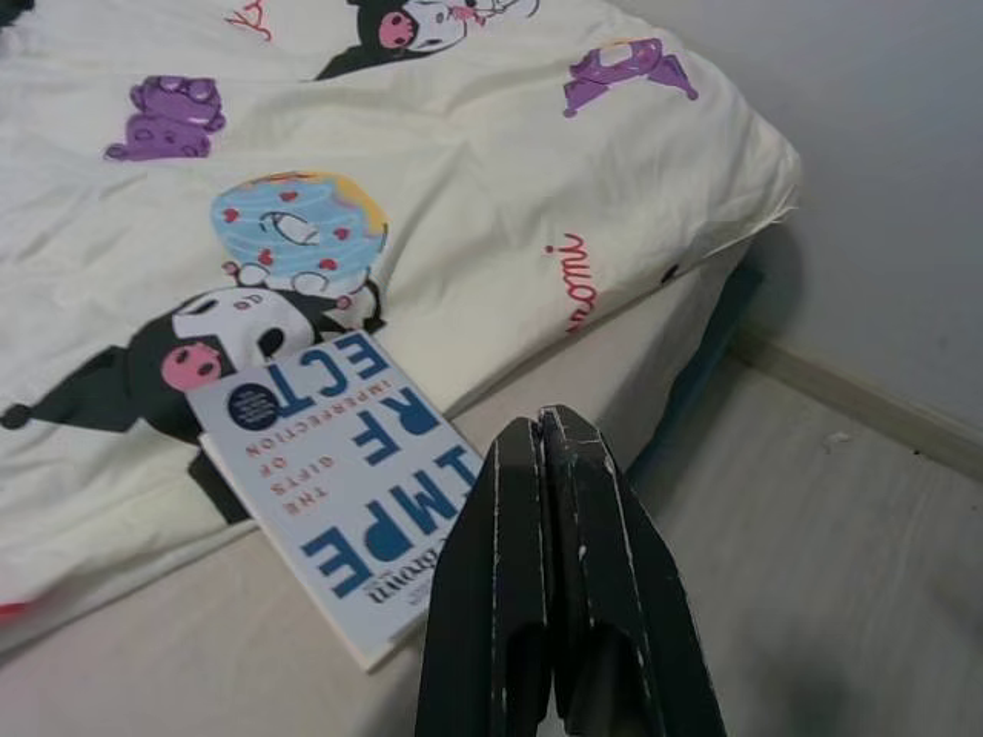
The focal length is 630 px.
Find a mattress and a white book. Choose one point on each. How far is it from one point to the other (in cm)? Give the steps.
Mattress: at (155, 662), depth: about 37.9 cm
White book: at (341, 475), depth: about 39.9 cm
Offset in the image plane: about 15.4 cm
Depth offset = 39.9 - 37.9 = 2.0 cm
Straight-line distance = sqrt(offset in the image plane^2 + depth offset^2) = sqrt(15.4^2 + 2.0^2) = 15.5 cm
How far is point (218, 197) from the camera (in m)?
0.502
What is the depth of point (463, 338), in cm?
46.8
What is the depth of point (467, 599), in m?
0.070
